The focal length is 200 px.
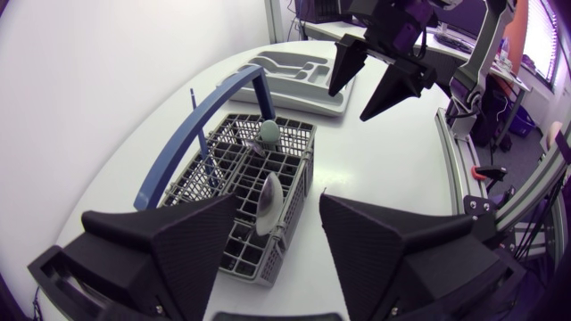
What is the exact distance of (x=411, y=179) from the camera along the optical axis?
32.2 centimetres

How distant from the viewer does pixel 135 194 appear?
0.373m

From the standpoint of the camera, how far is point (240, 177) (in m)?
0.228

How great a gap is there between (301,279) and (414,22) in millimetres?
376

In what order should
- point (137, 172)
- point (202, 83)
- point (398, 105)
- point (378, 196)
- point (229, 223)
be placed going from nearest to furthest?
point (229, 223), point (378, 196), point (137, 172), point (398, 105), point (202, 83)

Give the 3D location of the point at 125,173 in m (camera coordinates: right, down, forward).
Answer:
(-0.402, 0.074, 0.423)

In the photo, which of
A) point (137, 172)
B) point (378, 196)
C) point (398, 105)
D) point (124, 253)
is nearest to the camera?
point (124, 253)

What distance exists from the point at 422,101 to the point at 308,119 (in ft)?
1.210

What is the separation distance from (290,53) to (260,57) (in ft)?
0.349

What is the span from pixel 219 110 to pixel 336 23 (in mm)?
1151

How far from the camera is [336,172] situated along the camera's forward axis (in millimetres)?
361

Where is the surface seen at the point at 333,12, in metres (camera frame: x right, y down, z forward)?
(0.400, -0.945, 1.179)

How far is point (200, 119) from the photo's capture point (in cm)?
15.4

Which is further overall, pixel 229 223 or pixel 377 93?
pixel 377 93

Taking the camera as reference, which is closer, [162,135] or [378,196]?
[378,196]

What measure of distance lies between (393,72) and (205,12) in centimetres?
88.2

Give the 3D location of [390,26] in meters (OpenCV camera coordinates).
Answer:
(0.128, -0.135, 0.173)

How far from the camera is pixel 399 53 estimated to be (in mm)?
189

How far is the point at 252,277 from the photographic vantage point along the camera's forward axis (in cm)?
14.9

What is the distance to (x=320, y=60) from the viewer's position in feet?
2.079

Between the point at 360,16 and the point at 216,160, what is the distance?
0.254 metres

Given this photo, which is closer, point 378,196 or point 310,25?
point 378,196

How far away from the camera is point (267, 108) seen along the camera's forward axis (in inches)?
11.10
